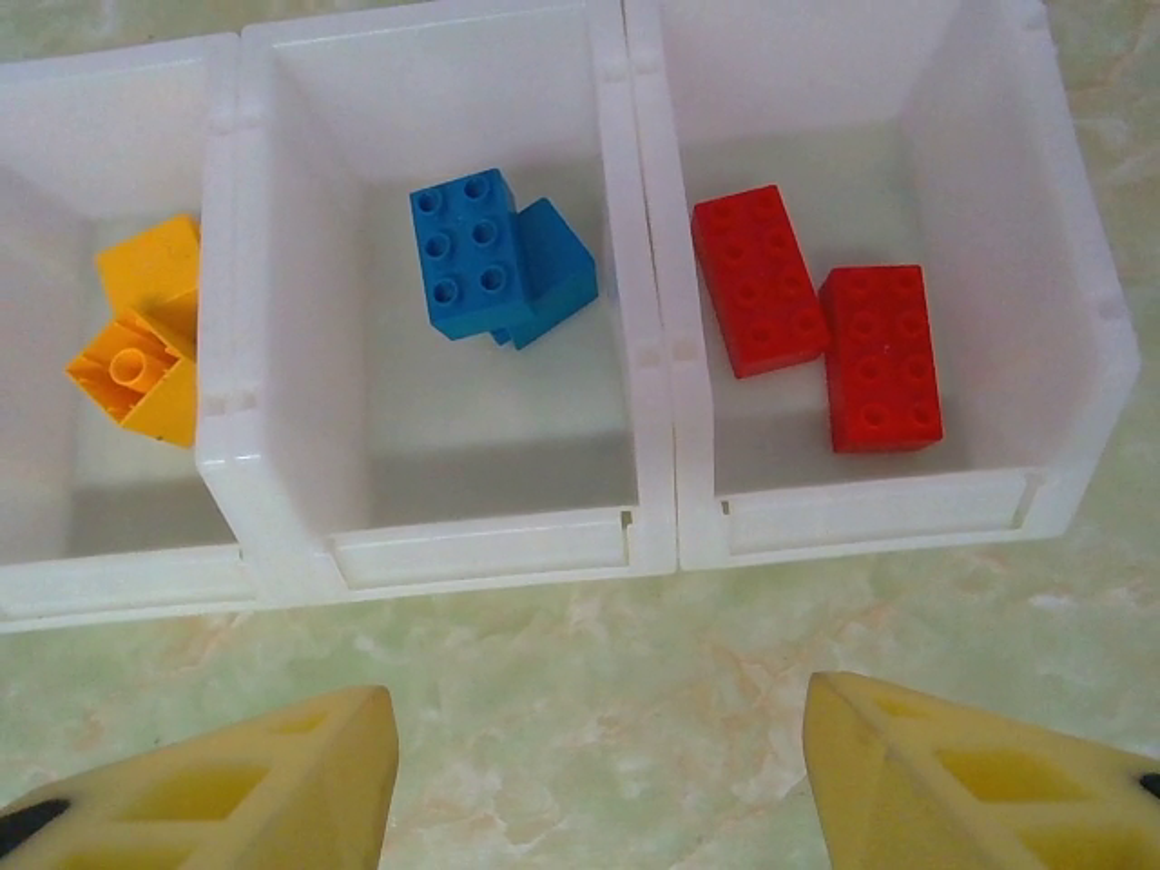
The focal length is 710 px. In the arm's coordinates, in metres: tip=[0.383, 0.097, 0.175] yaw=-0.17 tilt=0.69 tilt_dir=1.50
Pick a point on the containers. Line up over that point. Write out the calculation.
Containers: at (653, 535)
Where the gripper would land: (638, 652)
Offset right in the image ≈ 0.007 m
Offset up in the image ≈ 0.036 m
Image right, in the arm's axes = (cos(yaw), sin(yaw)) = (cos(-0.17), sin(-0.17)) = (0.986, -0.169)
Image up, in the arm's axes = (-sin(yaw), cos(yaw)) = (0.169, 0.986)
Move = offset right · image right + offset up · image up = 0.007 · (0.986, -0.169) + 0.036 · (0.169, 0.986) = (0.013, 0.034) m
Target = tip + move = (0.383, 0.097) + (0.013, 0.034) = (0.396, 0.131) m
Length of the move = √(0.013² + 0.034²) = 0.036 m
Lined up before the move (within 0.02 m)? 0.036 ≥ 0.02, so no
